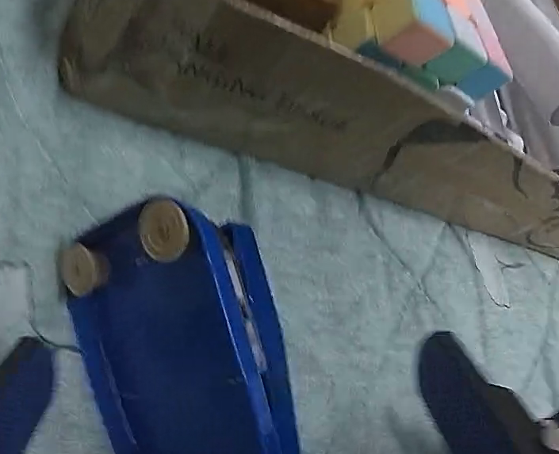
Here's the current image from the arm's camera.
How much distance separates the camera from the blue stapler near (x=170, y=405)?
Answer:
The camera is 11.8 cm from the blue stapler near (x=170, y=405).
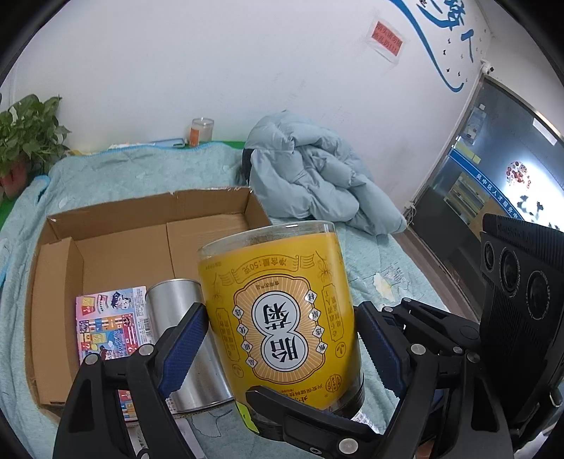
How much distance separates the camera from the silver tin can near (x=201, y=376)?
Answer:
The camera is 19.0 cm from the silver tin can near (x=201, y=376).
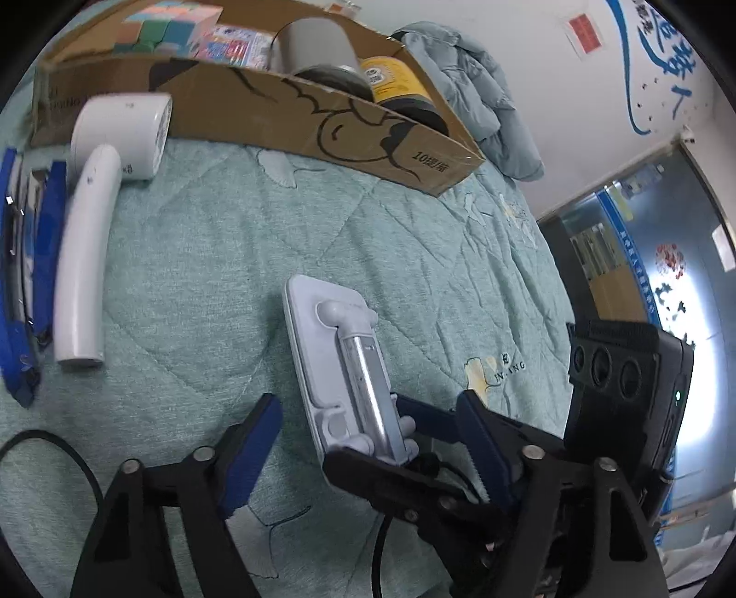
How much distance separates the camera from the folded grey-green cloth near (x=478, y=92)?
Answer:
The camera is 44.9 cm from the folded grey-green cloth near (x=478, y=92).
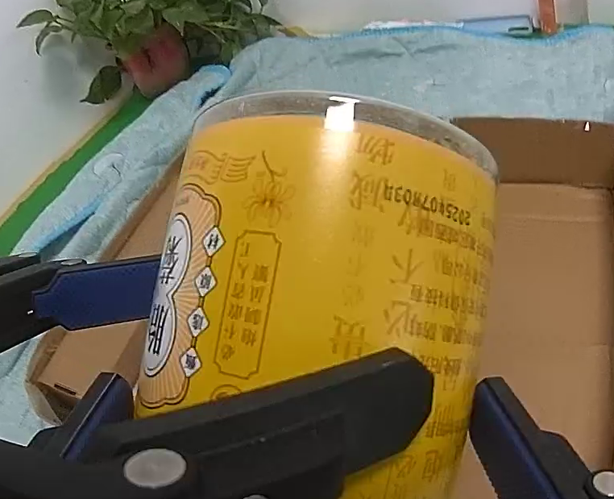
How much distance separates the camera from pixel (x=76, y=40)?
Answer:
The camera is 90.6 cm from pixel (x=76, y=40).
